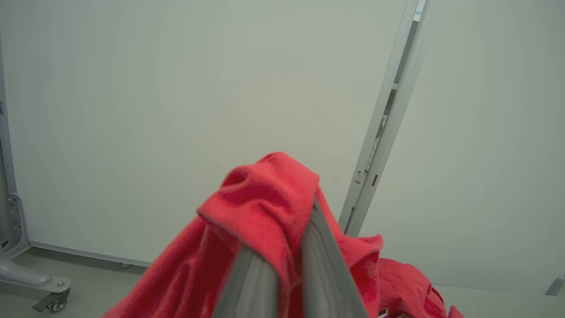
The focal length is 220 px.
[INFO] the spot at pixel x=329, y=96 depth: 0.564m
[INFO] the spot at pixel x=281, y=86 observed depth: 0.548m
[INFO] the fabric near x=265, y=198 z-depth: 0.082m
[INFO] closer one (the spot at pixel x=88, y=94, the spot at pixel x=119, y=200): the spot at pixel x=88, y=94
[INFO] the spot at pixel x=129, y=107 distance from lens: 0.539m
